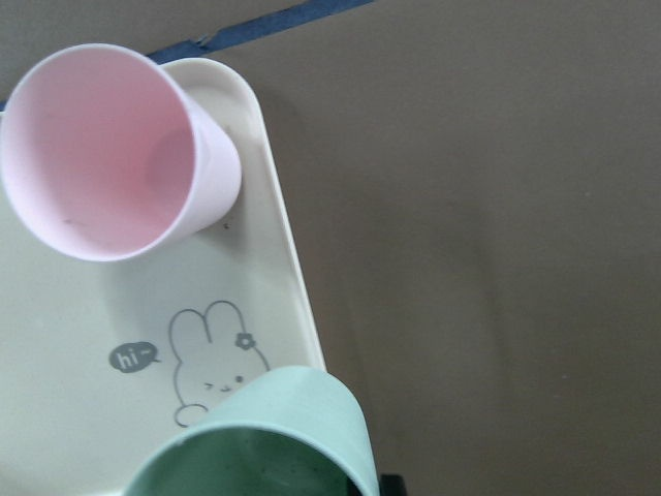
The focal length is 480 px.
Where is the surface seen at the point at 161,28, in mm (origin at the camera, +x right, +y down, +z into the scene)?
(-88, -113, 248)

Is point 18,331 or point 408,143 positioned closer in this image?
point 408,143

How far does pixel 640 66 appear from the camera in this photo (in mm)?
226

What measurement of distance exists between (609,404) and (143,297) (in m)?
0.24

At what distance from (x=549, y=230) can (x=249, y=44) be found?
0.581 feet

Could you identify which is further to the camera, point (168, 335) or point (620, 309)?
point (168, 335)

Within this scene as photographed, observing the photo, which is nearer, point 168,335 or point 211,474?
point 211,474

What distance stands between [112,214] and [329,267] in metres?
0.11

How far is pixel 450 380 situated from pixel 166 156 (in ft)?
0.61

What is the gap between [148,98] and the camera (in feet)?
0.67

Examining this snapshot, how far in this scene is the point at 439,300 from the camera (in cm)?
24.2

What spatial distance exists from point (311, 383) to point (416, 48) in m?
0.17

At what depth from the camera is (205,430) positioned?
16.5 cm

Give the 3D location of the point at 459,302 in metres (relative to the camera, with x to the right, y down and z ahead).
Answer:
(0.064, 0.028, 0.241)

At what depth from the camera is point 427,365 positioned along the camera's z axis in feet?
0.80

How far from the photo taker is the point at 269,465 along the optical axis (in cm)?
21.2

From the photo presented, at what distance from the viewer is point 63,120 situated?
18.7 centimetres

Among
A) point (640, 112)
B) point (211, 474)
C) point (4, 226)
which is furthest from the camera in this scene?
point (4, 226)

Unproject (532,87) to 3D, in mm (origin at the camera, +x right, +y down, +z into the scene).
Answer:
(97, -77, 232)

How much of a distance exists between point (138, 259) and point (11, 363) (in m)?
0.10

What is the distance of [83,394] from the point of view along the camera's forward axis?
264 millimetres

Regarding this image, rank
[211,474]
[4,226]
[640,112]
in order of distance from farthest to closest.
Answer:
1. [4,226]
2. [640,112]
3. [211,474]

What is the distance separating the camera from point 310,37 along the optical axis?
241 mm
